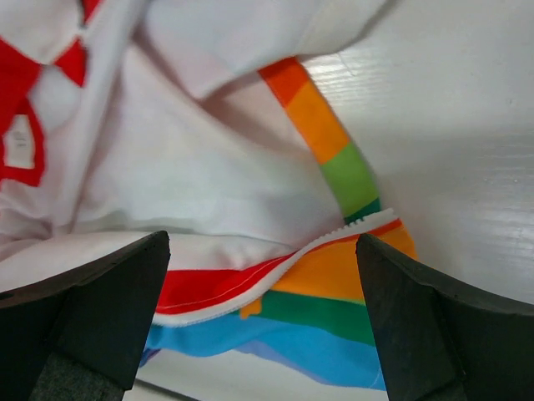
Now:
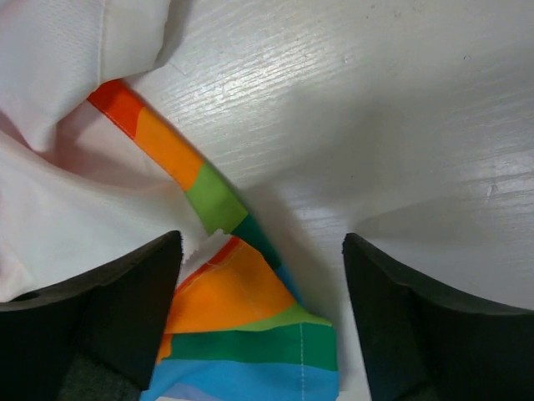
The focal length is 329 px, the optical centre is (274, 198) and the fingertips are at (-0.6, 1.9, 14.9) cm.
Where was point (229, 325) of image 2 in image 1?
[336, 294]
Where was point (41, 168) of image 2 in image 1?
[190, 111]
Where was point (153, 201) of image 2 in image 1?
[285, 165]
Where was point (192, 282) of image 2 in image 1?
[323, 248]
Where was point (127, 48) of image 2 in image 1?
[333, 30]
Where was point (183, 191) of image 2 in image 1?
[317, 163]
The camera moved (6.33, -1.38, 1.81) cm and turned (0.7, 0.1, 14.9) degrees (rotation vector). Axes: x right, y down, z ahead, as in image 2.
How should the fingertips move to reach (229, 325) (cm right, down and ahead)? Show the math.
Same point in image 1: (336, 294)
Lens distortion: small
Without the rotation = (336, 294) rotated by (-0.7, -0.1, -14.9) degrees = (359, 279)
Parallax in x = 359 - 229 = 130 px
Pixels from centre = 359 - 274 = 85 px
Depth = (focal length * move right - pixels from centre * move ahead) / parallax = (329 * 6.33 - 85 * 1.81) / 130 = (2082.57 - 153.85) / 130 = 1928.72 / 130 = 14.8 cm
Right of the camera = (x - centre x) * depth / focal length = (229 - 274) * 14.8 / 329 = -2.0 cm
Down from the camera = (y - centre y) * depth / focal length = (325 - 198) * 14.8 / 329 = 5.7 cm
Offset = (right, down, depth) - fingertips = (-2.0, 5.7, 14.8) - (-0.6, 1.9, 14.9) = (-1.4, 3.8, -0.1) cm
Would the fingertips close on that exact spot? no
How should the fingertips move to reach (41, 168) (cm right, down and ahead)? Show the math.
Same point in image 1: (190, 111)
Lens distortion: small
Without the rotation = (190, 111) rotated by (-0.7, -0.1, -14.9) degrees = (171, 140)
Parallax in x = 171 - 41 = 130 px
Pixels from centre = 171 - 274 = -103 px
Depth = (focal length * move right - pixels from centre * move ahead) / parallax = (329 * 6.33 - (-103) * 1.81) / 130 = (2082.57 - (-186.43)) / 130 = 2269 / 130 = 17.5 cm
Right of the camera ≈ -12.6 cm
Down from the camera ≈ -1.6 cm
Offset = (right, down, depth) - fingertips = (-12.6, -1.6, 17.5) - (-0.6, 1.9, 14.9) = (-12.0, -3.5, 2.6) cm
Would the fingertips close on that exact spot? no
